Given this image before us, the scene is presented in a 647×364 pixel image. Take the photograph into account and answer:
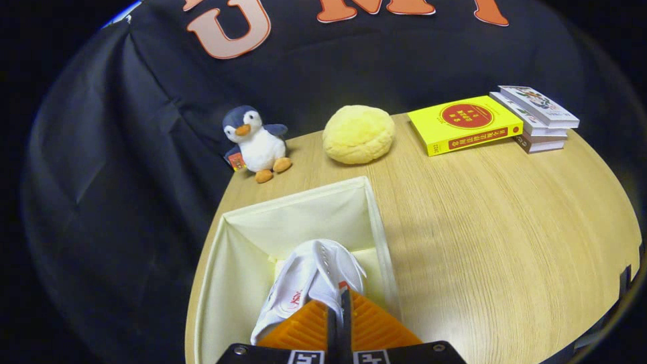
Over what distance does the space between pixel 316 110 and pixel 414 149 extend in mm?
402

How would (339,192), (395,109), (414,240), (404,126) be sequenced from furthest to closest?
(395,109) > (404,126) > (414,240) > (339,192)

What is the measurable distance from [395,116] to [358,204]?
0.478 m

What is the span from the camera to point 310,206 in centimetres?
23.9

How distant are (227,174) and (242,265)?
0.802 metres

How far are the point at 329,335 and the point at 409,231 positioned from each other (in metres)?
0.285

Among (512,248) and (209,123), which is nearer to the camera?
(512,248)

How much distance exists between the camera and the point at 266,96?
28.00 inches

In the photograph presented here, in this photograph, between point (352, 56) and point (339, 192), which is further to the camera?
point (352, 56)

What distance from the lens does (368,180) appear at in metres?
0.220

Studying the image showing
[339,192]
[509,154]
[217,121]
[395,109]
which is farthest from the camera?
[217,121]

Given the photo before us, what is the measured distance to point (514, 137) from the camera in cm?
38.2

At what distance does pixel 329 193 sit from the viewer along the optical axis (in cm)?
22.6

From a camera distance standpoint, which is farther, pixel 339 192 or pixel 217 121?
pixel 217 121

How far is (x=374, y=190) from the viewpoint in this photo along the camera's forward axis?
0.426 m

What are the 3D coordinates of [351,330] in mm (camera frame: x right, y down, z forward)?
(12, 82, 83)

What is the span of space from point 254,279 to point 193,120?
825mm

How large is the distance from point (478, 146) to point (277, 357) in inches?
21.71

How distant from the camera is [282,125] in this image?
54.8 centimetres

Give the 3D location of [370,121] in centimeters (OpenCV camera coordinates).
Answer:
(9.5, -14.3, 42.8)

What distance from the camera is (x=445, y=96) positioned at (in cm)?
59.7

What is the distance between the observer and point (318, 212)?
0.248 metres

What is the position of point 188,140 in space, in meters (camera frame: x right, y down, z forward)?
(-0.573, -0.220, 0.799)
